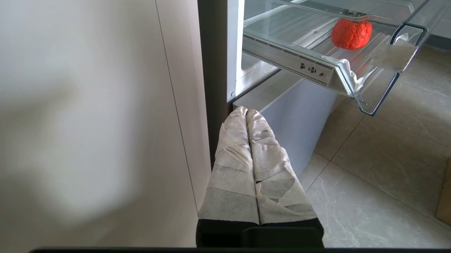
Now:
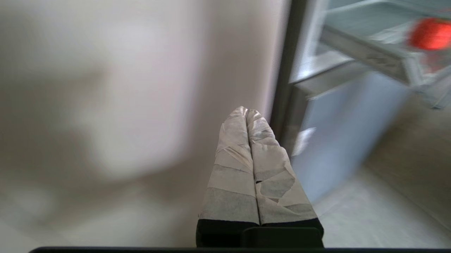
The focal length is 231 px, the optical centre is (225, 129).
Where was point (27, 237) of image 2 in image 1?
out of view
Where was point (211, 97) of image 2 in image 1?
[130, 144]
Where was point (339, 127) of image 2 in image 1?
[286, 133]
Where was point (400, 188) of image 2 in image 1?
[349, 168]
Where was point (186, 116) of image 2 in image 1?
[102, 174]
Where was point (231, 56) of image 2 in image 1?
[143, 92]
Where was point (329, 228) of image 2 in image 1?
hidden
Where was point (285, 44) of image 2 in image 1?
[210, 63]
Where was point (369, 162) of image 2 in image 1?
[319, 149]
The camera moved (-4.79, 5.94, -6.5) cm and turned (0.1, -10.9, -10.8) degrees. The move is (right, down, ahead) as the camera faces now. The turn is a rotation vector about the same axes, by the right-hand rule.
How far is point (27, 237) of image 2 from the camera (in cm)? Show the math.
Same point in image 1: out of view, so can't triangulate
Depth ≈ 37.5 cm
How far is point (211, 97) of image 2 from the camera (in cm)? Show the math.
Same point in image 1: (130, 144)
Lens distortion: small
Corrected for the turn = (130, 144) rotated by (-0.1, 10.9, 10.8) degrees = (177, 130)
Disparity in x = 177 − 211 = -34 px
Pixels from centre = 177 − 225 = -48 px
Depth = (focal length × move right − pixels from centre × move ahead) / disparity = (231 × (-4.79) − (-48) × (-6.5)) / (-34) = (-1106.49 − 312) / (-34) = -1418.49 / (-34) = 41.7 cm
